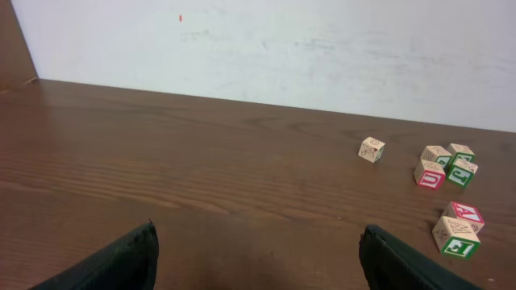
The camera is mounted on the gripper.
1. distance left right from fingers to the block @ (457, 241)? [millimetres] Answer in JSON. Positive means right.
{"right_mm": 218}
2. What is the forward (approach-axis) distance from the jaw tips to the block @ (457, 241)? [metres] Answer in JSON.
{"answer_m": 0.140}
